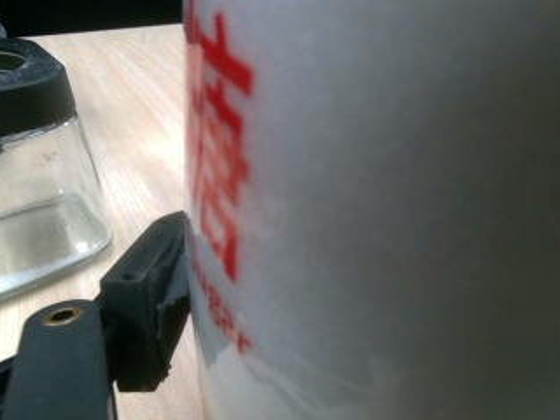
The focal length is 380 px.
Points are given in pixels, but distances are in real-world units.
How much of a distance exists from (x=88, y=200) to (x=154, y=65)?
0.290 metres

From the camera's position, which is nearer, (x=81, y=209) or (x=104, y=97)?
(x=81, y=209)

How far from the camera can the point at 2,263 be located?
14.8 centimetres

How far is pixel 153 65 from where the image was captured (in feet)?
1.321

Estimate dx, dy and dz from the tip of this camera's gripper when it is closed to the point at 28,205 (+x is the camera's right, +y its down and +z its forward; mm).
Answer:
(-104, -8, 31)

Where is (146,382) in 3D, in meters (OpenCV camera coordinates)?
(-0.026, 0.034, 0.075)

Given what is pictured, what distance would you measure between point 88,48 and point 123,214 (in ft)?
1.126

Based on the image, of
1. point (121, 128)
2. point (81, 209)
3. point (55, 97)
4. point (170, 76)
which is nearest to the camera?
point (55, 97)

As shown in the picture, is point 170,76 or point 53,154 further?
point 170,76

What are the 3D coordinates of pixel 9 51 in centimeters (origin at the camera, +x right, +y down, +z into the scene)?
(-11.0, -6.4, 15.4)

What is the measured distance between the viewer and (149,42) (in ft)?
1.555

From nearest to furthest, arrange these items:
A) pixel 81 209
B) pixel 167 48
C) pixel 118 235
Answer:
pixel 81 209
pixel 118 235
pixel 167 48

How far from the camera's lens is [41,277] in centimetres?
16.1

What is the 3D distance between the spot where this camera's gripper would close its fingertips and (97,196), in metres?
0.104

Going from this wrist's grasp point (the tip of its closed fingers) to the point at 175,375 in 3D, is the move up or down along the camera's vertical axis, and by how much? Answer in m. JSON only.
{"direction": "down", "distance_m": 0.052}

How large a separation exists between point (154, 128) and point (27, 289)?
0.160 meters

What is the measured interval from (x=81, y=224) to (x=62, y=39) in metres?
0.430

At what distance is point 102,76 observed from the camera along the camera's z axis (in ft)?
1.232

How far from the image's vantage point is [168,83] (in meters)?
0.364

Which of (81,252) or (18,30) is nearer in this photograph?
(81,252)

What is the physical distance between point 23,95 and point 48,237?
5.8 centimetres

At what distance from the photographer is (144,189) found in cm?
22.3

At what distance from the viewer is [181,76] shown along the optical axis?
380 mm

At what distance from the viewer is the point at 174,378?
0.433ft

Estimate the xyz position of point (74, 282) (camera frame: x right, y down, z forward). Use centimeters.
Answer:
(-9.0, 3.2, 16.6)
